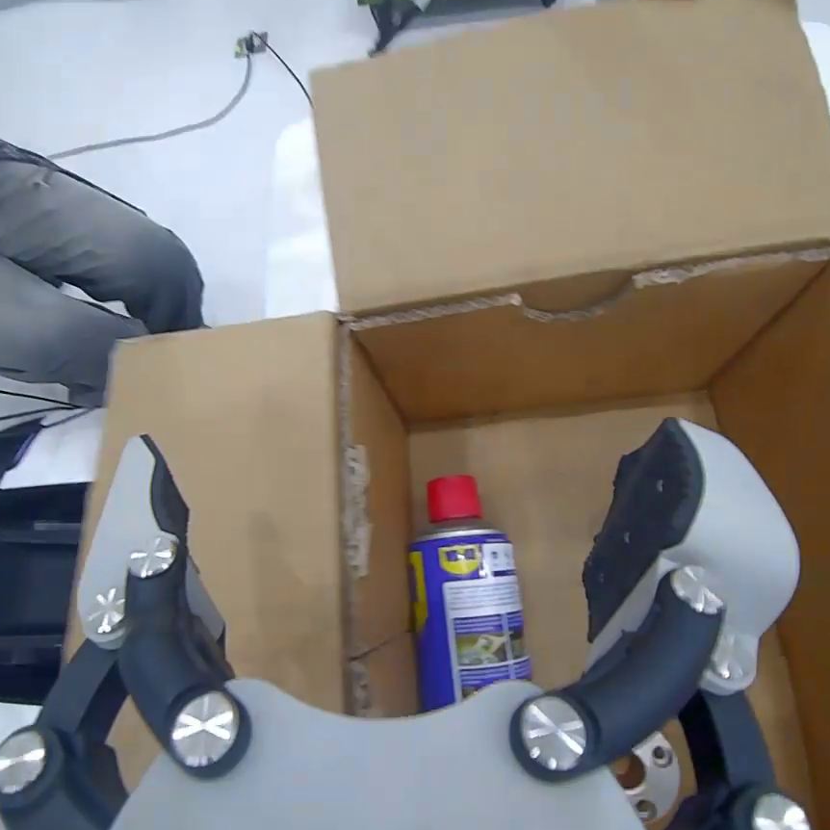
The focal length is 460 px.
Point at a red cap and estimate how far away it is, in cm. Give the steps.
Position in the image: (452, 497)
Edges: (427, 501), (478, 495)
Span in the image = sqrt((478 - 427)^2 + (501 - 495)^2) = 51 px
Real span: about 3.2 cm
Depth = focal length * real span / span in the image = 460 * 3.2 / 51 = 28.9 cm
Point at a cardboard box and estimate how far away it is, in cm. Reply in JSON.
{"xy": [589, 229], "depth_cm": 20.1}
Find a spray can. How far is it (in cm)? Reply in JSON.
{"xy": [465, 582], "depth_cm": 25.6}
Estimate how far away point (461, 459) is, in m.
0.34
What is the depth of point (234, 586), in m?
0.18
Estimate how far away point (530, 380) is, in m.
0.29
